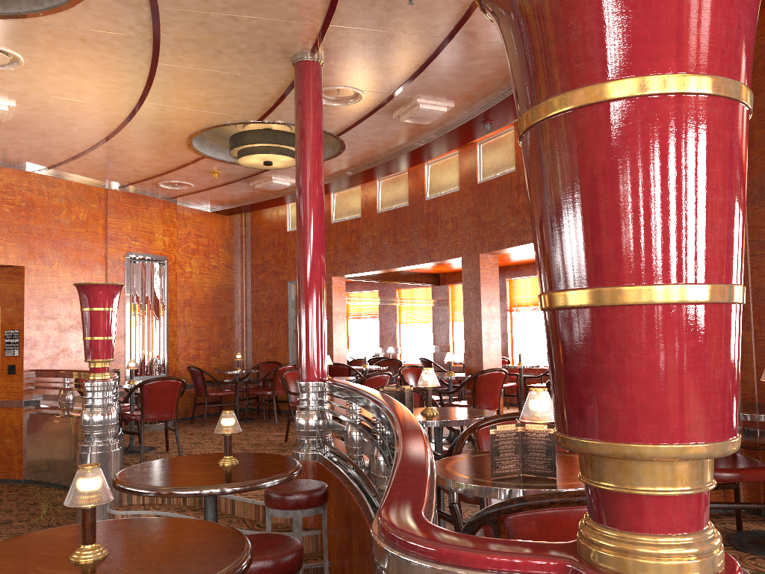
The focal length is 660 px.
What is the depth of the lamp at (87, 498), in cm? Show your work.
Opposite edges: (88, 463), (88, 563)
Actual span ≈ 28.1 cm
Span in pixels = 563 − 463 = 100 px
Depth = focal length × actual span ÷ span in pixels = 660 × 28.1 ÷ 100 = 185.5 cm
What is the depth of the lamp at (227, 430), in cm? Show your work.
Opposite edges: (225, 410), (232, 466)
Actual span ≈ 27.4 cm
Span in pixels = √((232 − 225)² + (466 − 410)²) = 56 px
Depth = focal length × actual span ÷ span in pixels = 660 × 27.4 ÷ 56 = 322.9 cm
